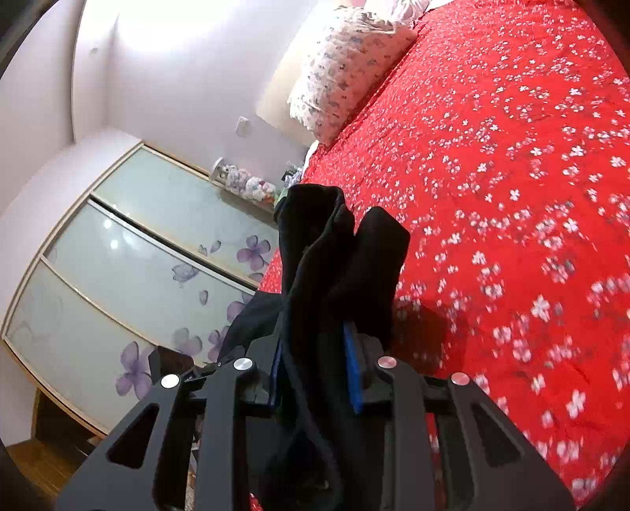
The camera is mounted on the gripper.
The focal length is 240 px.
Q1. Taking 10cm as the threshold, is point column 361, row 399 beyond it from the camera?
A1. Nope.

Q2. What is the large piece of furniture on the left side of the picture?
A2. It is a wardrobe with pale, glossy panels decorated with purple flowers.

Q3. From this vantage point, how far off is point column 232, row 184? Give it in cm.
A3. 205.1

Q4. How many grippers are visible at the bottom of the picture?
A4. One gripper

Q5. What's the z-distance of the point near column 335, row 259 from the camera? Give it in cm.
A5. 12.1

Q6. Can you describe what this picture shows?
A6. A tilted view of a bedroom shows a dark gripper holding black fabric beside a bed with a red floral cover, with a patterned pillow and a flower-decorated wardrobe in the background.

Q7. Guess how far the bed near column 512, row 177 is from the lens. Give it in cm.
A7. 12.4

